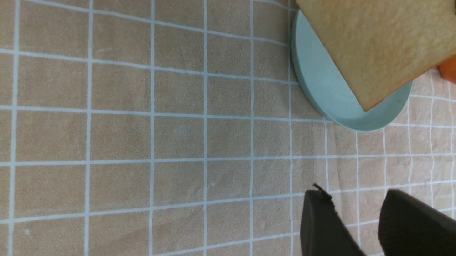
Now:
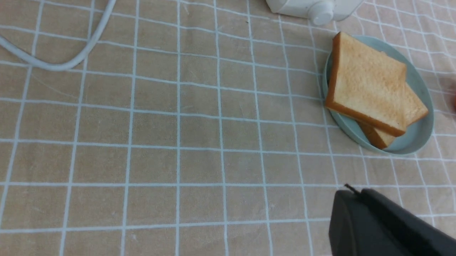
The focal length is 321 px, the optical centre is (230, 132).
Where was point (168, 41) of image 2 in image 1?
out of view
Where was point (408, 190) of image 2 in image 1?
[366, 159]
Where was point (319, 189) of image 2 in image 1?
[270, 161]
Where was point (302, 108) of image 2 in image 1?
[265, 59]
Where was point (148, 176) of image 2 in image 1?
[40, 152]
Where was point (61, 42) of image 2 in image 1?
out of view
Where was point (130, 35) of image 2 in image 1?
out of view
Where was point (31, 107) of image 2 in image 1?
out of view
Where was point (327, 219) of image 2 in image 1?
[275, 196]
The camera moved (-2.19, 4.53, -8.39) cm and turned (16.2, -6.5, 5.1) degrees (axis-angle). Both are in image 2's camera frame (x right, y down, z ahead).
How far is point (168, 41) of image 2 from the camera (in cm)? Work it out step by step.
Same point in image 1: out of view, so can't triangulate
Depth ≈ 36.7 cm
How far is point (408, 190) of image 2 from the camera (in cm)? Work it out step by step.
Same point in image 1: (366, 159)
Lens distortion: small
Without the rotation = (366, 159) rotated by (-16.2, 6.5, -5.1) degrees = (429, 244)
Disparity in y = 244 - 190 = 54 px
Pixels from centre = 244 - 132 = 112 px
Depth = (focal length · move down - pixels from centre · move ahead) / disparity = (321 · 4.53 - 112 · (-8.39)) / 54 = (1454.13 - (-939.68)) / 54 = 2393.81 / 54 = 44.3 cm
